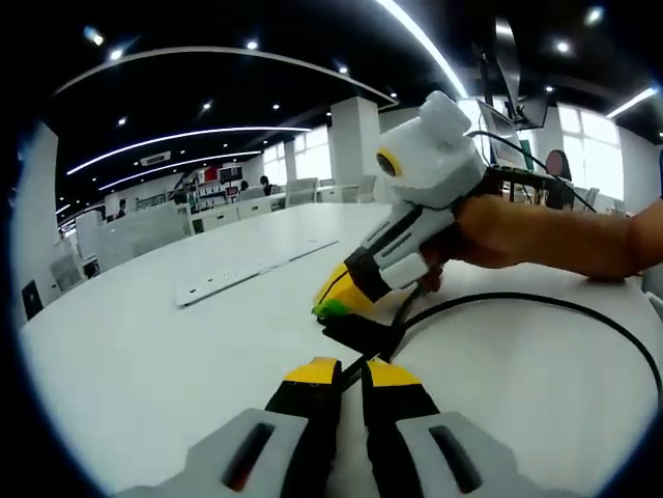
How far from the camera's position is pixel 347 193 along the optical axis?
3.34m

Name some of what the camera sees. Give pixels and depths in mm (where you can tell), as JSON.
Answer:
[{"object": "black charging cable", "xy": [539, 299]}, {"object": "white tabletop", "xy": [124, 342]}, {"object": "flat black Velcro strap", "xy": [357, 334], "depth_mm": 161}]

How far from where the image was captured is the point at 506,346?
12.1cm

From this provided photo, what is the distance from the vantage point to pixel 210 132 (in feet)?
12.31

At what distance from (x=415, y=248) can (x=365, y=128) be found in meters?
4.55

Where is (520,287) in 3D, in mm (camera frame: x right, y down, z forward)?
(195, 36, 185)

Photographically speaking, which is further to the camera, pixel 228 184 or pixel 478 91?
pixel 228 184

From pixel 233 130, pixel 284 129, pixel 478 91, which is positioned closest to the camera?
pixel 478 91

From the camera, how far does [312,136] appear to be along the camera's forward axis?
17.565 feet

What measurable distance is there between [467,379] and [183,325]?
0.851ft

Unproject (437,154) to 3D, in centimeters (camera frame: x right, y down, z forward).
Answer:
(6.2, -6.9, 12.8)

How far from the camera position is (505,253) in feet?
0.48

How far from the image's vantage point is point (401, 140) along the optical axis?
5.38 inches

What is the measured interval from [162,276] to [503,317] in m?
0.53

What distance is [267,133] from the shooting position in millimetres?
5288

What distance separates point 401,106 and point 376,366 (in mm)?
5830

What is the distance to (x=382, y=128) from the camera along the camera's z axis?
4.94 m

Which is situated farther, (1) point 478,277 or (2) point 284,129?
(2) point 284,129
